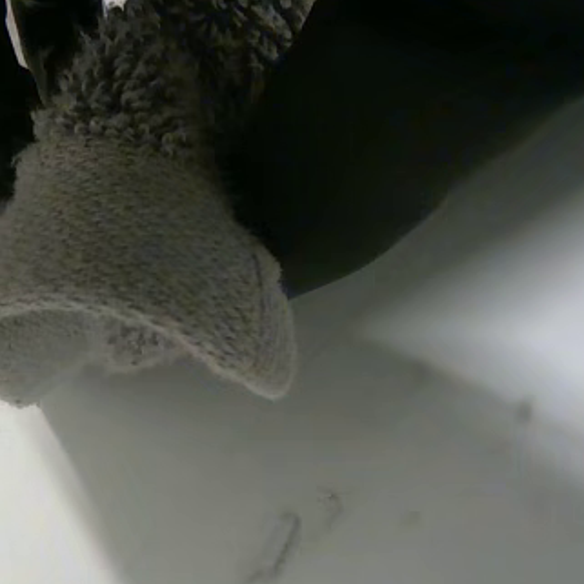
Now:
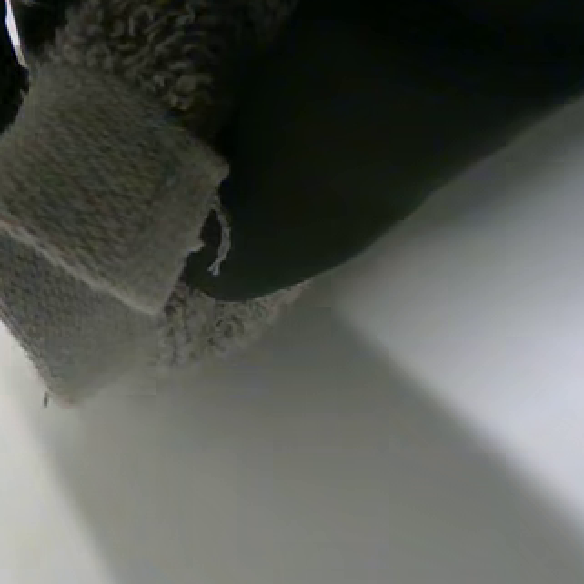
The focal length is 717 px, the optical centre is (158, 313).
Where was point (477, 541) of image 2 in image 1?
out of view
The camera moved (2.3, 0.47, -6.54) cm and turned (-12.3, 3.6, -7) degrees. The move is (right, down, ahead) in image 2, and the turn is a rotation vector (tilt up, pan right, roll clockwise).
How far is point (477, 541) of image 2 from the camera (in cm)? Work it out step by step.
Match in image 1: out of view, so can't triangulate
Depth by eye ≈ 14.7 cm
